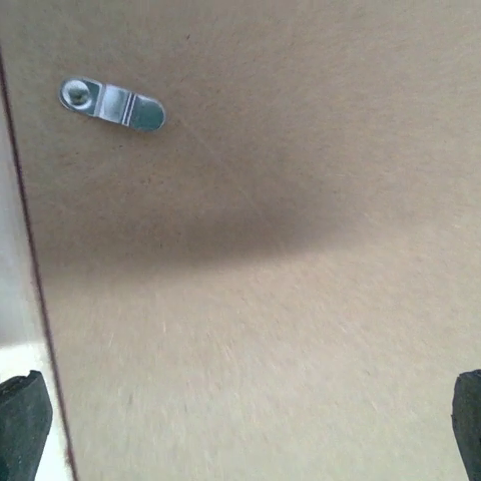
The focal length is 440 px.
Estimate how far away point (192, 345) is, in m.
0.145
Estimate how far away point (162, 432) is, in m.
0.149
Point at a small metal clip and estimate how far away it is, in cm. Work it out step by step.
Location: (101, 100)
Edge pixels: (60, 88), (165, 119)
Span in pixels = √((165 - 60)² + (119 - 88)²) = 109 px
Actual span ≈ 2.9 cm
Distance = focal length · actual span / span in pixels = 440 · 2.9 / 109 = 11.7 cm
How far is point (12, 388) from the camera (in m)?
0.083
